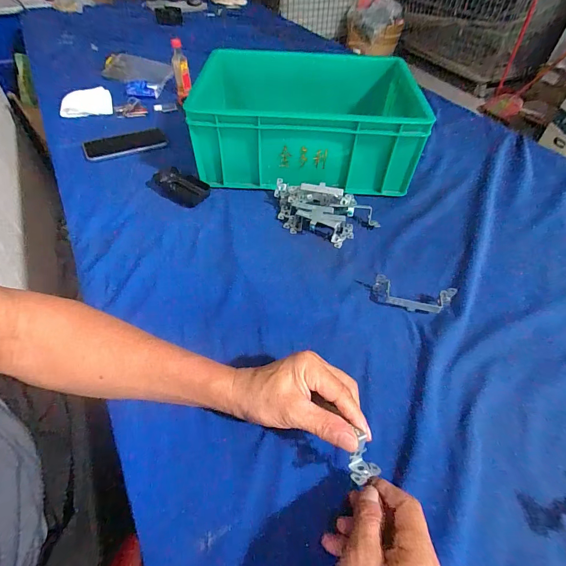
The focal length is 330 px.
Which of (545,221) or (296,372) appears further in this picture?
(545,221)

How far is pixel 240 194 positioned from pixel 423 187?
349mm

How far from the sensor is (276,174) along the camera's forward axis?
1.996 feet

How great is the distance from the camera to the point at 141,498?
317mm

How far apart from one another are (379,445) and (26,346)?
1.161 ft

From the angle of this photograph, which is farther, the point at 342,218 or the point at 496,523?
the point at 342,218

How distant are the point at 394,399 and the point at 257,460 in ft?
0.547

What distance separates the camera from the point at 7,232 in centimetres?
100.6

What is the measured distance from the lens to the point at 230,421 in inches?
14.15

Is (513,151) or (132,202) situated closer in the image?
(132,202)

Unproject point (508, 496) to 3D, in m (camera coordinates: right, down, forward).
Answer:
(0.214, 0.203, 0.318)

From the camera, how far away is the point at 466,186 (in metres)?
0.656

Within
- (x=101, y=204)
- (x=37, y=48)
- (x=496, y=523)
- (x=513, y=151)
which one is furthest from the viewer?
(x=37, y=48)

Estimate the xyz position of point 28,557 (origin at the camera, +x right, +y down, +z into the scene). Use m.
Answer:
(-0.233, 0.251, 0.307)

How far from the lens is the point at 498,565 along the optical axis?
283 mm

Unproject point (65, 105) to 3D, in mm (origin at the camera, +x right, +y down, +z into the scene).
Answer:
(-492, -403, 758)

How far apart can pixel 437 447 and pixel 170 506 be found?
0.881ft

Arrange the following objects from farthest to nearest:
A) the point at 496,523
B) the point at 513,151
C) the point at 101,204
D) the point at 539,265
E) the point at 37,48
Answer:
the point at 37,48 → the point at 513,151 → the point at 101,204 → the point at 539,265 → the point at 496,523

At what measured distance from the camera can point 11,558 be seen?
0.929ft

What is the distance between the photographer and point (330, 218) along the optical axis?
0.551 meters

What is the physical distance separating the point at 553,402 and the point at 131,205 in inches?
26.17

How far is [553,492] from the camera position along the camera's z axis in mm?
320

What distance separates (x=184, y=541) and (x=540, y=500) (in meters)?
0.331
